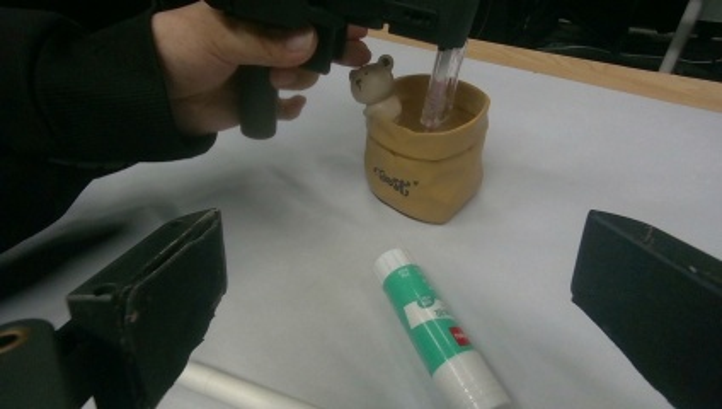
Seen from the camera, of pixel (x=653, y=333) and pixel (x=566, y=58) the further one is pixel (x=566, y=58).
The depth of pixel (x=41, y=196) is 22.3 cm.
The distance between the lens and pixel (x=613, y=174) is 27.0 cm.
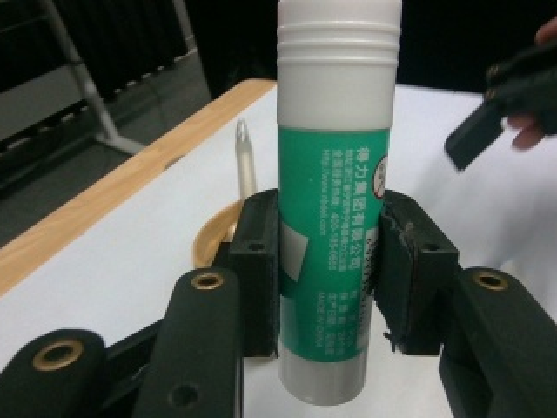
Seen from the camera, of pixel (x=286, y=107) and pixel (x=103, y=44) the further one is pixel (x=103, y=44).
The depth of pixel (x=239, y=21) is 132.7 cm.
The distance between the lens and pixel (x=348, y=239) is 8.8 cm.
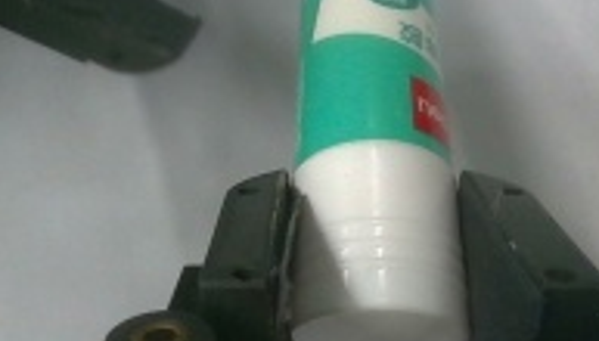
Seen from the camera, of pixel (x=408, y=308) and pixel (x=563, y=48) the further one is pixel (x=563, y=48).
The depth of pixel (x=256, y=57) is 22.7 cm.
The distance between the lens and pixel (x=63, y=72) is 24.6 cm.
